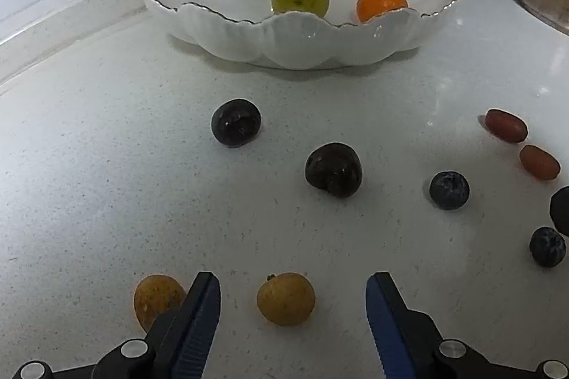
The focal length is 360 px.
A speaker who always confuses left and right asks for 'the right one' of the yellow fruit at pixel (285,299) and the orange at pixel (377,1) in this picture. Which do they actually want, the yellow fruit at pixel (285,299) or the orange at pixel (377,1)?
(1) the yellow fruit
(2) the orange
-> (1)
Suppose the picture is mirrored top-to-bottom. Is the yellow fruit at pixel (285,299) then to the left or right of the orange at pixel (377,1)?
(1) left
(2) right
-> (1)
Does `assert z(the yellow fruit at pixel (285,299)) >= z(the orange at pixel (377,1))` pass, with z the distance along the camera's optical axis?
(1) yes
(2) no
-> (2)
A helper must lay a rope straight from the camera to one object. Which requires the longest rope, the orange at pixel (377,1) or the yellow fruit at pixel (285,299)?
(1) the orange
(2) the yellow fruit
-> (1)
